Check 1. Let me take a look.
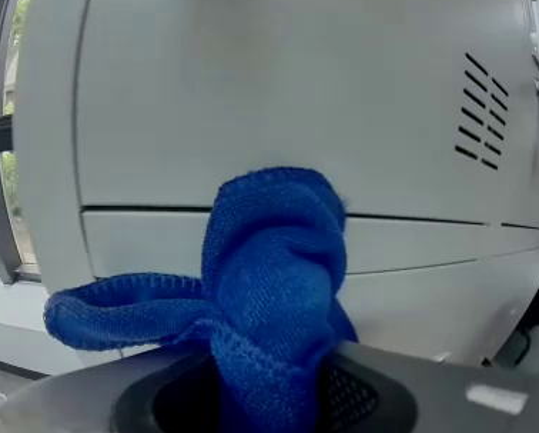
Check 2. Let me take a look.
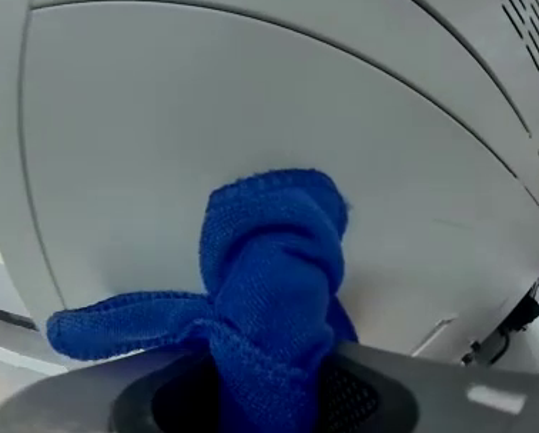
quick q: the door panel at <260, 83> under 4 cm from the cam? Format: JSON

{"value": false}

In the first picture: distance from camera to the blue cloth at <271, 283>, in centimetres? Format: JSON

{"value_cm": 8.4}

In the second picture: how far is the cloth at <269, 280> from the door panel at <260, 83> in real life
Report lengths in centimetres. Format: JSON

{"value_cm": 6.6}

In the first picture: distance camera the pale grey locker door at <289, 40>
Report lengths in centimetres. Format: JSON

{"value_cm": 7.0}

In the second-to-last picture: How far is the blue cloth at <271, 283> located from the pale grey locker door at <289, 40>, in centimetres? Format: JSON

{"value_cm": 9.6}

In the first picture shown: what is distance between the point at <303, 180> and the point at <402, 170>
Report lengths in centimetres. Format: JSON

{"value_cm": 5.7}

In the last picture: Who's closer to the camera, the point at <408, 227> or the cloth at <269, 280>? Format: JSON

{"value": "cloth at <269, 280>"}

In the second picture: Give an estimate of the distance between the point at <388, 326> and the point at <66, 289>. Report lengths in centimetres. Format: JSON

{"value_cm": 22.9}

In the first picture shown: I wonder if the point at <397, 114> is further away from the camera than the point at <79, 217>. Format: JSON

{"value": true}

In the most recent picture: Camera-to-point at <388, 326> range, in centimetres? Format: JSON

{"value_cm": 16.4}

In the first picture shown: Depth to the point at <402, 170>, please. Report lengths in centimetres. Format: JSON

{"value_cm": 10.3}

